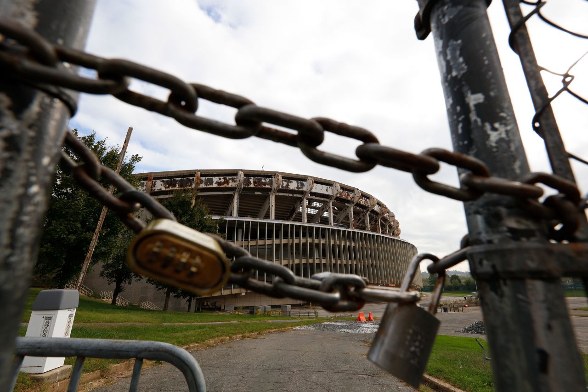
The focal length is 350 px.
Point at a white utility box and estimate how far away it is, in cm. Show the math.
Pixel: (50, 325)
Endpoints: (35, 372), (62, 289)
Size in the image = √((62 - 35)² + (372 - 289)²) = 87 px
Real size ≈ 108.0 cm
Distance = focal length × real size / size in the image = 350 × 108.0 / 87 = 434.5 cm
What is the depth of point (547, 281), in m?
1.186
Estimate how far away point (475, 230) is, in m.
1.290
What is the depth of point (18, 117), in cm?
96.5
